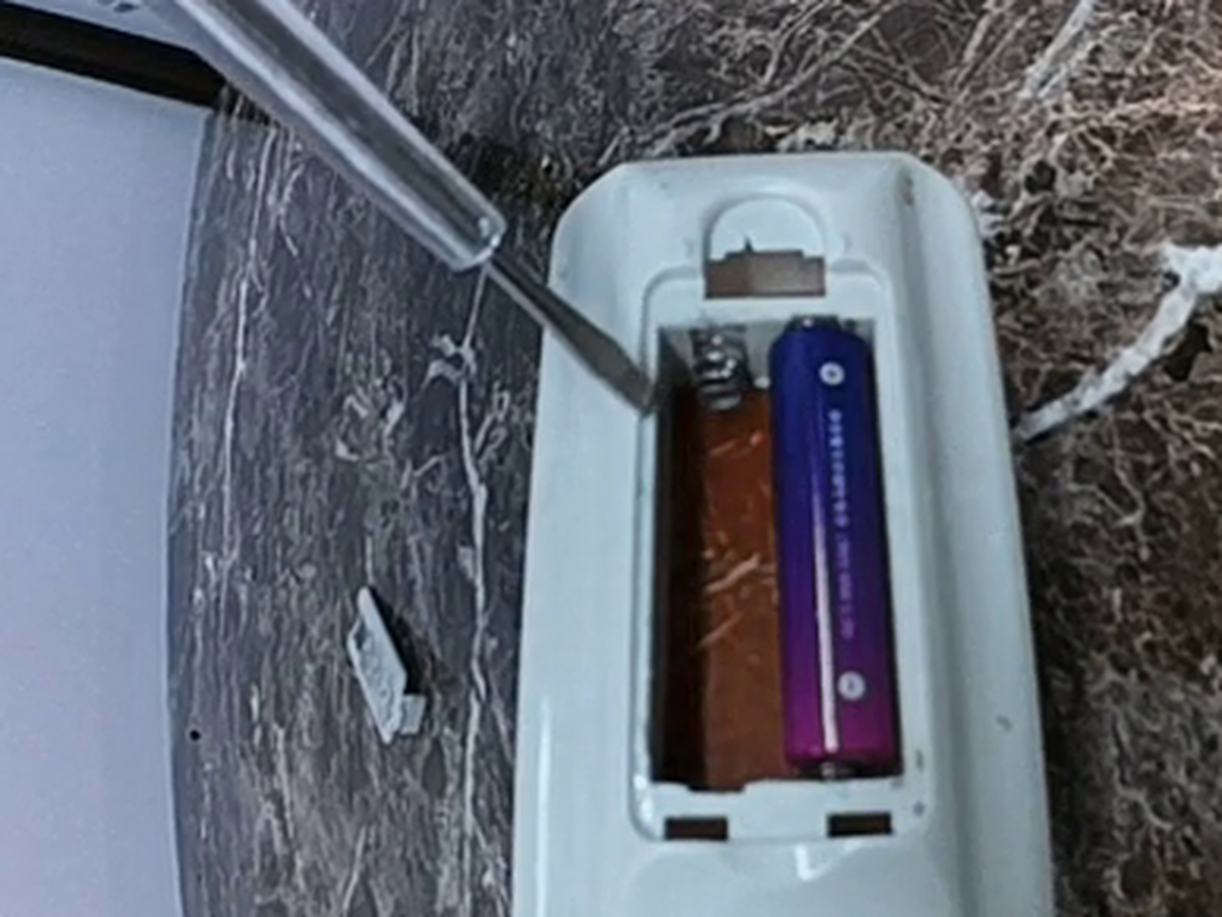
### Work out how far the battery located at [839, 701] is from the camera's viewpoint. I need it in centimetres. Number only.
9.2

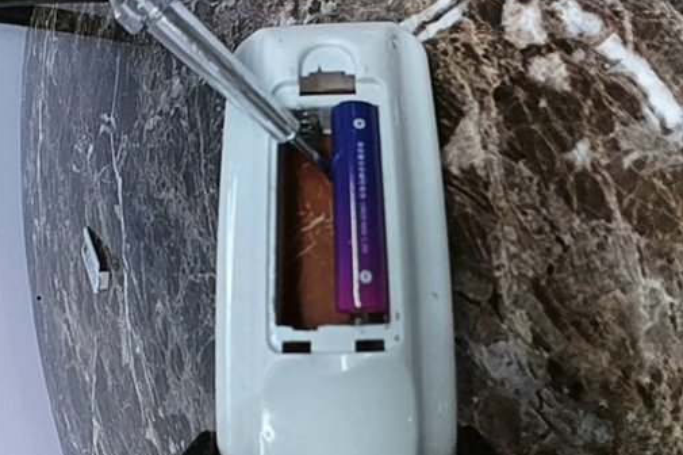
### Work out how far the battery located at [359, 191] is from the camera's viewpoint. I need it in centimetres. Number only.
9.0

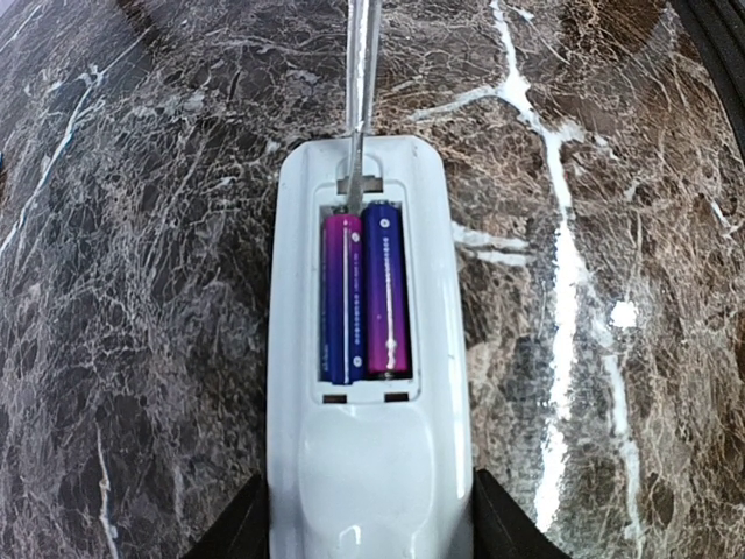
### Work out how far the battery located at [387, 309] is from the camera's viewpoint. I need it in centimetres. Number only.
9.5

